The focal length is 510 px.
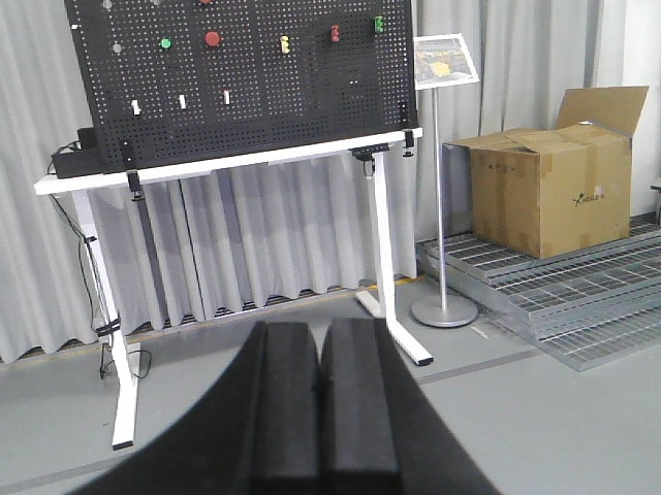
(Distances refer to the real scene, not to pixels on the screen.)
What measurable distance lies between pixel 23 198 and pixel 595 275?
2.367 meters

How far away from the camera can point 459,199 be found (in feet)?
9.241

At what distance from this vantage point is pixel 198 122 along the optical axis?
4.931 ft

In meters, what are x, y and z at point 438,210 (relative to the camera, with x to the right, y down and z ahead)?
(0.486, -0.062, 2.098)

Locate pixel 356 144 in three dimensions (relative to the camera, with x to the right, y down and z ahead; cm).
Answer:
(11.8, -25.9, 162.9)

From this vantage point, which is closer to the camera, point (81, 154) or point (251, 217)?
point (81, 154)

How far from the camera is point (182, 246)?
224.7 cm

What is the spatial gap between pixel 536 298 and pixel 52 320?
2.009 metres

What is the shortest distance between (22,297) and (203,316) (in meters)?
0.751

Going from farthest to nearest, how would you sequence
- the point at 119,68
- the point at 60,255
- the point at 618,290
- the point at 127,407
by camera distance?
the point at 60,255 → the point at 618,290 → the point at 127,407 → the point at 119,68

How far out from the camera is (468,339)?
6.584ft

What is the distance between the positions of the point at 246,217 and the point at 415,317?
0.864 meters

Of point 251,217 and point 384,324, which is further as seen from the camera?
point 251,217

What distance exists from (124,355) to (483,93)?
6.839 ft

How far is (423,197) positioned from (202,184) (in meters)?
1.175

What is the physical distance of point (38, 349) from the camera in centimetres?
227.7

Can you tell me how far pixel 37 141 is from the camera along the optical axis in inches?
80.62

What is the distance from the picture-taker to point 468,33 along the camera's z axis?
2493mm

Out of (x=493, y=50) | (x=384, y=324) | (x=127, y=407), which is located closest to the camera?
(x=384, y=324)

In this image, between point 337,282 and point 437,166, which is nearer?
point 437,166

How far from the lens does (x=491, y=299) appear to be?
2.120 m

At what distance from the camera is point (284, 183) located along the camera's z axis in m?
2.337

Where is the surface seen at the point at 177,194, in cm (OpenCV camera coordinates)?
(-60.8, -13.5, 218.6)
